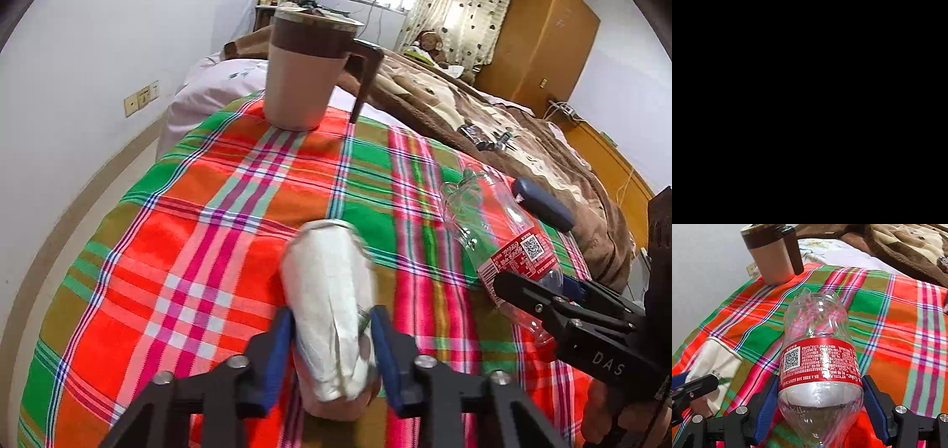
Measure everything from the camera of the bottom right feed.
Prompt: How much distance separates the camera from the brown blanket located at (913, 237)?
Response: The depth is 0.553 m.

Prompt: distance from camera to the surface at (709, 392)?
Response: 0.134 m.

Prompt: Straight-line distance, the surface at (734, 284) to the brown blanket located at (913, 237)?
Response: That's roughly 1.246 m.

Prompt: From where the camera is, is the surface at (841, 426) the more distant one compared to the surface at (745, 350)? (Y/N)
Response: N

Prompt: Please tell me the depth of the surface at (791, 393) as seen from the camera.
Response: Close to 0.087 m.

Prompt: The surface at (917, 371): more than 0.3 m from the lens or not? (Y/N)
Response: N

Prompt: Can you measure the surface at (709, 392) to the surface at (841, 426)?
Response: Somewhere around 0.134 m.

Prompt: What's the camera depth reading for the surface at (697, 368)?
Response: Maybe 0.142 m.

